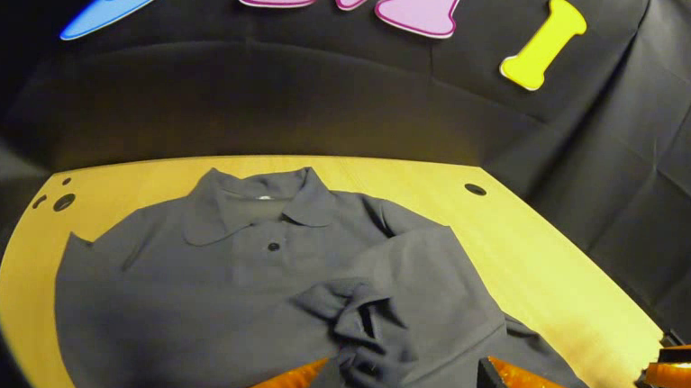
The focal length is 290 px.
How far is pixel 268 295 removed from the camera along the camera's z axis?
0.858ft

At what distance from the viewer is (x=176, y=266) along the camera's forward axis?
280 millimetres

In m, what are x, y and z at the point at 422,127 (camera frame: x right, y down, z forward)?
(0.154, -0.162, 0.575)

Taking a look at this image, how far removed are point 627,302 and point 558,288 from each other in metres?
0.213

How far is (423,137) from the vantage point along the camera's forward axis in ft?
1.950

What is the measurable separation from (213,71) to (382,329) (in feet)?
1.500

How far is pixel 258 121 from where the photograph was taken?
481 mm

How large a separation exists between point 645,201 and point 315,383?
0.813 m

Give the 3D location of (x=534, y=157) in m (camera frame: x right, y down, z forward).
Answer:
(0.506, -0.134, 0.669)

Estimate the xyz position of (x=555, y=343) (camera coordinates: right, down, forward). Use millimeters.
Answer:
(249, 202, 237)

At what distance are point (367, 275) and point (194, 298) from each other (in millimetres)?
188

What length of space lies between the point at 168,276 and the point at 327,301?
0.606 feet

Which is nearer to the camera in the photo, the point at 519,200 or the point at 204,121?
the point at 204,121

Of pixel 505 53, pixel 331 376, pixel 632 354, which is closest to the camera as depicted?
pixel 331 376

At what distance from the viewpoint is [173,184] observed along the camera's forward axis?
0.429 meters

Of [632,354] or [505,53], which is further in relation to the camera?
[505,53]

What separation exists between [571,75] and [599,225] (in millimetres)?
446

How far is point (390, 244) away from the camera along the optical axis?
36.5cm

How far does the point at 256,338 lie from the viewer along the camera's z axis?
0.692 feet

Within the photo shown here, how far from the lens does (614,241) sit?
1.673 feet

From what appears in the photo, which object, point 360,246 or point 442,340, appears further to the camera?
point 360,246

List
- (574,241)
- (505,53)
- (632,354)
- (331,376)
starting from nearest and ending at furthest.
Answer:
(331,376), (632,354), (505,53), (574,241)

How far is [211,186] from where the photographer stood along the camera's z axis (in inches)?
15.91
